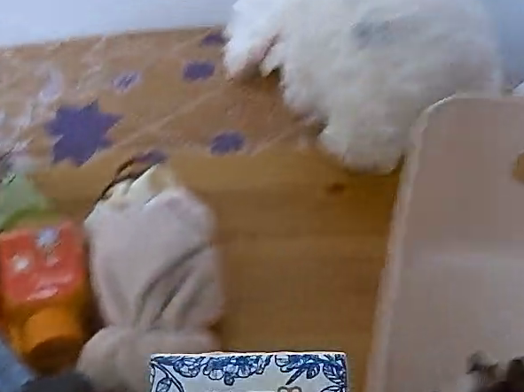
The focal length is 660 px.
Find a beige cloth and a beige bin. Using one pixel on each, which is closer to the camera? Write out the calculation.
Beige cloth: at (156, 278), depth ≈ 33.5 cm
Beige bin: at (490, 262), depth ≈ 39.0 cm
Compare the depths: 33.5 < 39.0
Closer to the camera: beige cloth
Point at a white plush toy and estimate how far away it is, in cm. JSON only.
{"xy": [372, 34], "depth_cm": 38.4}
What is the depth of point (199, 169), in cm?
47.4
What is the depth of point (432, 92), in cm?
40.4
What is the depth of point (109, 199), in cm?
41.7
